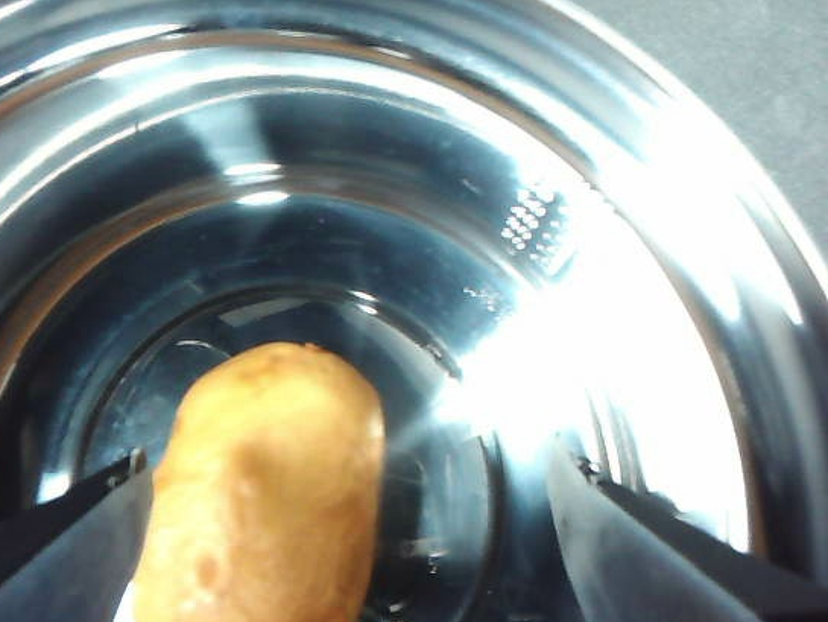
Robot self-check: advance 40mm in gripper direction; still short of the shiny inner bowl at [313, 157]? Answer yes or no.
Yes.
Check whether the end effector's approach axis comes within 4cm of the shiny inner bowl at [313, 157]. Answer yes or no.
No.
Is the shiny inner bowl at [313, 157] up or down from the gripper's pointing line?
Up.
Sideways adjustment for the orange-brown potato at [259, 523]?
20mm to the left.
